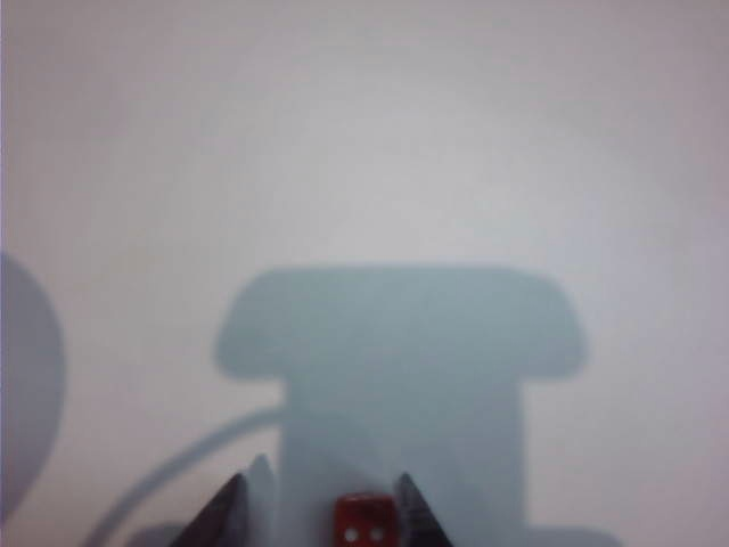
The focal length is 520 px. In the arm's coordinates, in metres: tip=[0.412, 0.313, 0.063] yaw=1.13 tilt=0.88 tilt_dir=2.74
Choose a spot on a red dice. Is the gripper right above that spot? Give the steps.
Red dice: pixel (365, 519)
Where the gripper would land: (335, 469)
Error right in the picture ≈ 0.007 m
Error up in the picture ≈ -0.009 m
Picture right, in the arm's axes = (cos(yaw), sin(yaw)) = (cos(1.13), sin(1.13)) = (0.427, 0.904)
Picture up, in the arm's axes = (-sin(yaw), cos(yaw)) = (-0.904, 0.427)
Move = error right × picture right + error up × picture up = 0.007 × (0.427, 0.904) + (-0.009) × (-0.904, 0.427) = (0.011, 0.002) m
Target = tip + move = (0.412, 0.313) + (0.011, 0.002) = (0.423, 0.315) m
Length of the move = √(0.011² + 0.002²) = 0.011 m
Lined up (within 0.02 m)? 0.011 < 0.02, so yes
